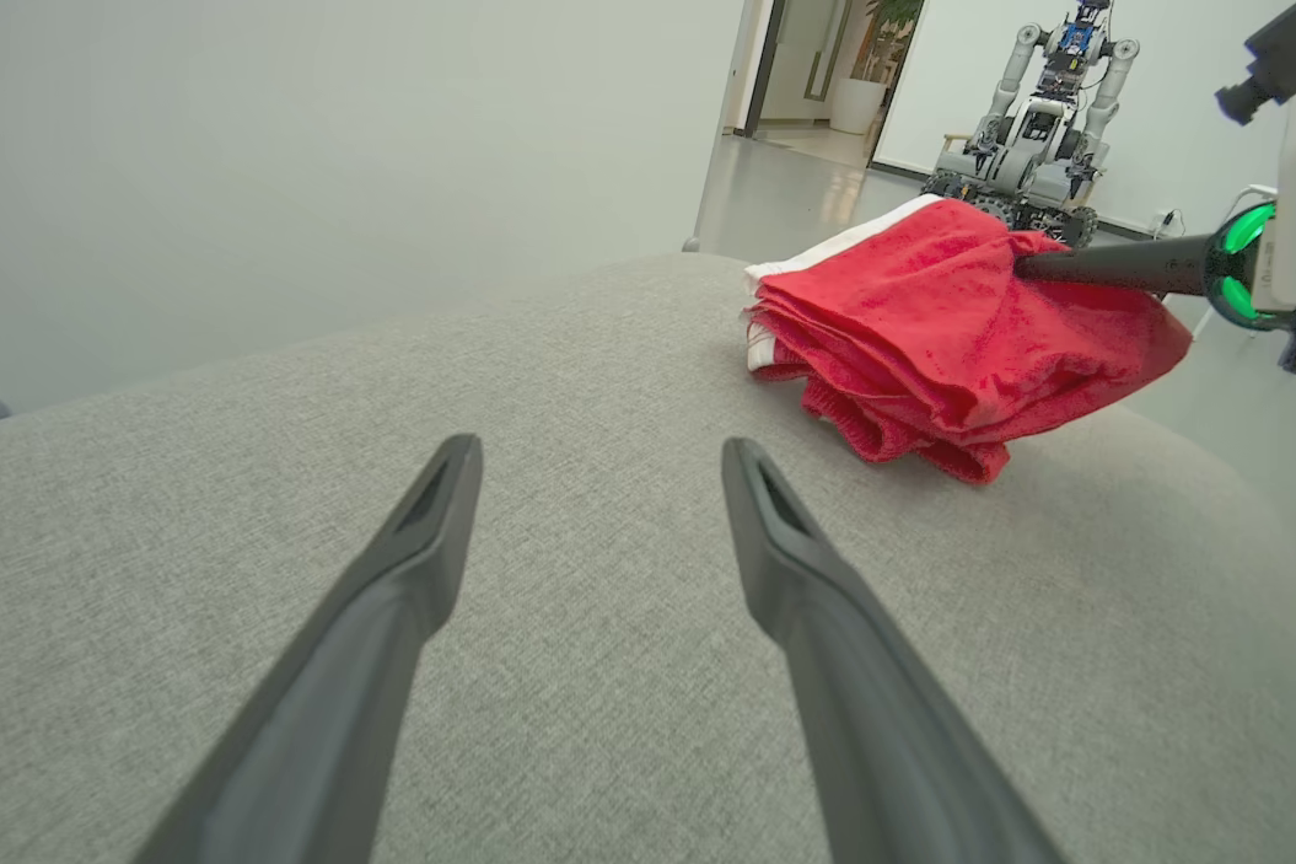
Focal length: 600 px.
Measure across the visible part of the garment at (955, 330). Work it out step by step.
Real span ≈ 13.4 cm
Edges: (880, 461), (1012, 232)
Apparent span = √((1012 - 880)² + (461 - 232)²) = 264 px
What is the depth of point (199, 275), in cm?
53.2
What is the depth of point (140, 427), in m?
0.247
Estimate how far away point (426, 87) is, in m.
0.605
